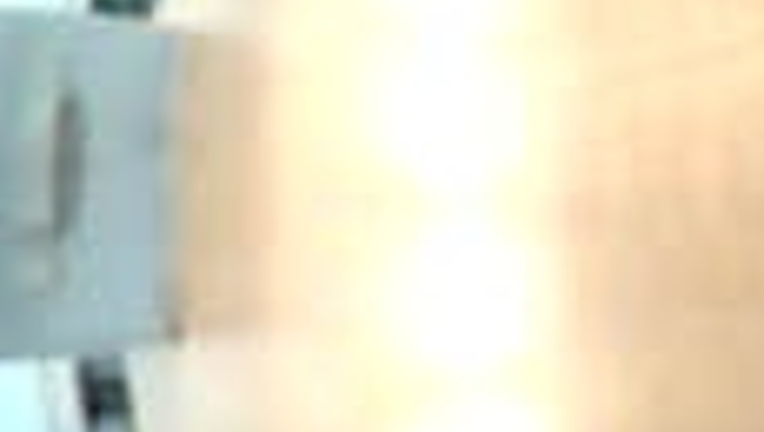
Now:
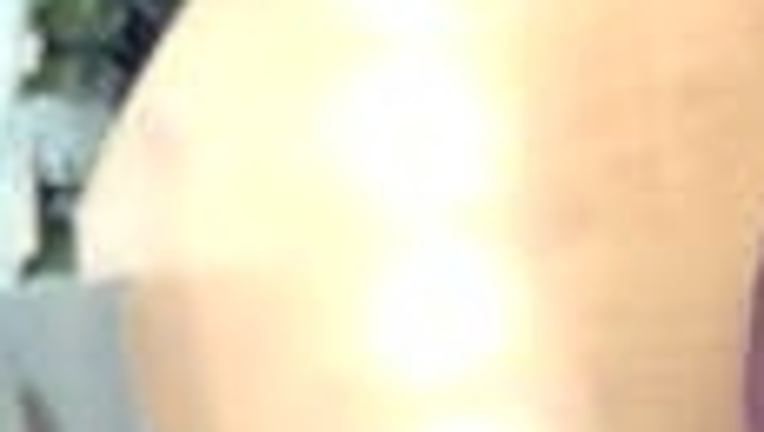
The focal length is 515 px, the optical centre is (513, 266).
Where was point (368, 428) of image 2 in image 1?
out of view
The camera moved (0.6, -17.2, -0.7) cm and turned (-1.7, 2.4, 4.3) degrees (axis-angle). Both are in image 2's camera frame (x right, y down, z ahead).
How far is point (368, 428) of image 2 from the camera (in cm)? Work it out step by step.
In image 1: out of view, so can't triangulate
Depth by eye ≈ 14.7 cm
